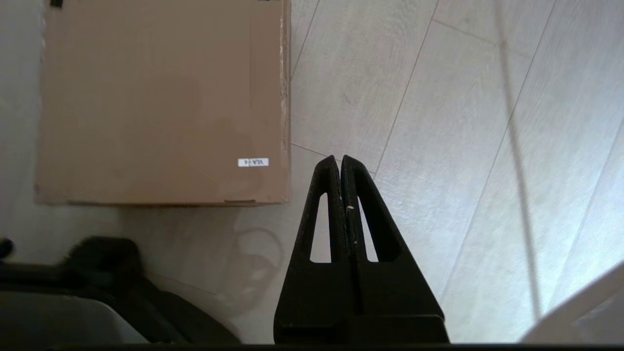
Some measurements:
Q: Estimate depth: pixel 426,266.
a. 55 cm b. 115 cm c. 239 cm d. 499 cm
A: a
Q: Measure pixel 426,266 to pixel 311,158, straight line.
a. 28 cm b. 116 cm c. 57 cm
A: a
Q: Guess how far pixel 311,158 is from the lens.
a. 55 cm b. 120 cm
A: a
Q: Tell me the distance between the camera and pixel 30,144.
a. 55 cm b. 98 cm
A: a
